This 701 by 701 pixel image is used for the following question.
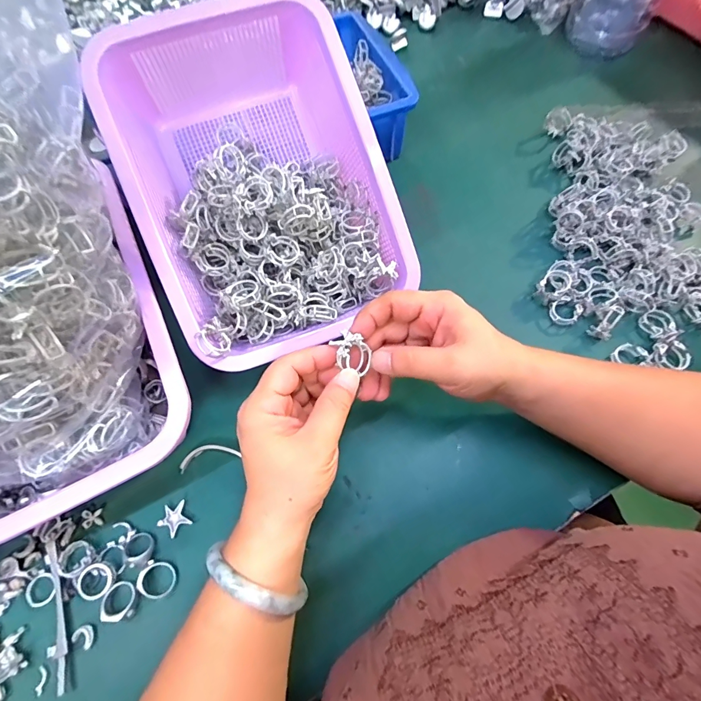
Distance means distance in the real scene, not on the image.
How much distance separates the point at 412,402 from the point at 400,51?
19.44 inches

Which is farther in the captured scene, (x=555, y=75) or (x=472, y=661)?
(x=555, y=75)

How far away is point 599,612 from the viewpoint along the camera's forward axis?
0.582 feet

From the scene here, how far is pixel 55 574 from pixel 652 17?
892 millimetres

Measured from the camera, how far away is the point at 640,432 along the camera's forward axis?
261 mm

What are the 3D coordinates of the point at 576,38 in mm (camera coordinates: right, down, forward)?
(311, -429, 523)

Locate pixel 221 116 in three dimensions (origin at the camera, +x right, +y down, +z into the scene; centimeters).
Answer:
(-12.3, -22.4, 36.4)

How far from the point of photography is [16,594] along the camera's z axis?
0.909ft

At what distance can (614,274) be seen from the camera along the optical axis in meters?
0.370

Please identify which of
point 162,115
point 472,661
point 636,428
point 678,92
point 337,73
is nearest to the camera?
point 472,661

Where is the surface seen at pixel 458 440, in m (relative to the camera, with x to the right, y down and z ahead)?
(0.091, 0.075, 0.320)

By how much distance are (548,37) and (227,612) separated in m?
0.754

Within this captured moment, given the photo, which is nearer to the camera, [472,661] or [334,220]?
[472,661]

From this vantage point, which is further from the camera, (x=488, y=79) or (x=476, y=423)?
(x=488, y=79)

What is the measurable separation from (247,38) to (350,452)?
35.3 cm

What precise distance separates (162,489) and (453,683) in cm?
24.2

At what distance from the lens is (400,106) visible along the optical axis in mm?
387

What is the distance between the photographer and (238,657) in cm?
21.0

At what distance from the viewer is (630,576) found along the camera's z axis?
185 mm

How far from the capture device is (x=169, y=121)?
346 mm

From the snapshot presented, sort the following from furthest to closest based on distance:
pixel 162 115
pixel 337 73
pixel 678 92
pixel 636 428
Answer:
pixel 678 92
pixel 162 115
pixel 337 73
pixel 636 428

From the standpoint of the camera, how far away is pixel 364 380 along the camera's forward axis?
27.5 centimetres

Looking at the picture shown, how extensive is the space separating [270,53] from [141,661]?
1.574 ft
